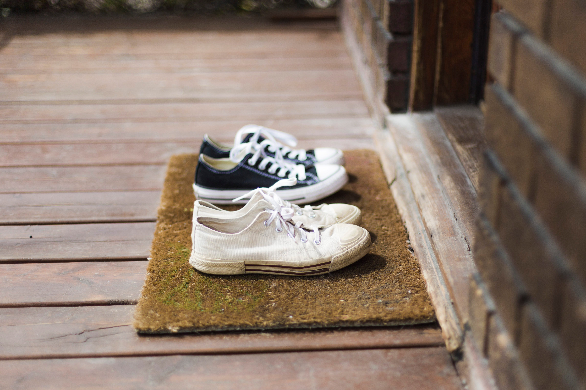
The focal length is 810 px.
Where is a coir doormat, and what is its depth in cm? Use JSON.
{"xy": [284, 295], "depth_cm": 120.3}
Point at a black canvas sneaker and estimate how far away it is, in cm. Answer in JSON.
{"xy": [262, 176], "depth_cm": 142.7}
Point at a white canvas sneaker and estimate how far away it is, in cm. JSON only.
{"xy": [273, 245], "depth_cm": 123.8}
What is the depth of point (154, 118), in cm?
185.4
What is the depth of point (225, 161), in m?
1.469
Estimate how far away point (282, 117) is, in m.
1.856
